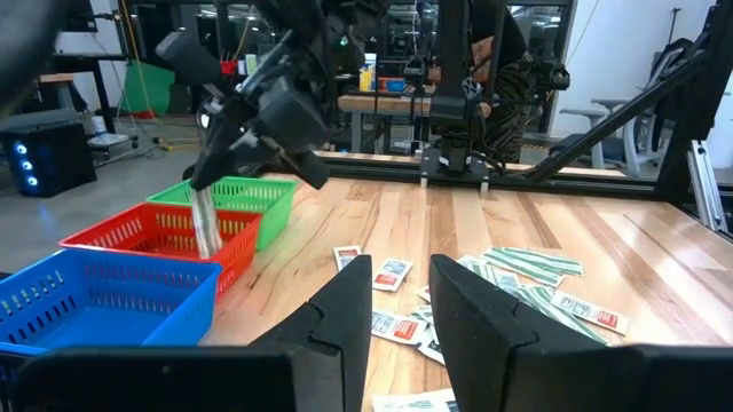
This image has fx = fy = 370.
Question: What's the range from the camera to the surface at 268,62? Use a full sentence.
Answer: The photo places the surface at 268,62 at a depth of 339 mm.

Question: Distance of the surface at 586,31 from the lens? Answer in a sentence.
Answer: The distance between the camera and the surface at 586,31 comes out to 3359 mm.

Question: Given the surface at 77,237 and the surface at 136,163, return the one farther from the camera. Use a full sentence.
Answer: When the surface at 77,237 and the surface at 136,163 are compared by camera distance, the farther is the surface at 136,163.

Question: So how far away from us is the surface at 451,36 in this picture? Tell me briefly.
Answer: The surface at 451,36 is at a depth of 571 mm.

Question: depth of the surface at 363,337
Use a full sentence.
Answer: The surface at 363,337 has a depth from the camera of 82 mm.

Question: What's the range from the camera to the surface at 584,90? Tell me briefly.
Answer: The depth of the surface at 584,90 is 3491 mm.

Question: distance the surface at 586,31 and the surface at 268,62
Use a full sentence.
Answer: Measured in 3D, the distance from the surface at 586,31 to the surface at 268,62 is 3965 mm.

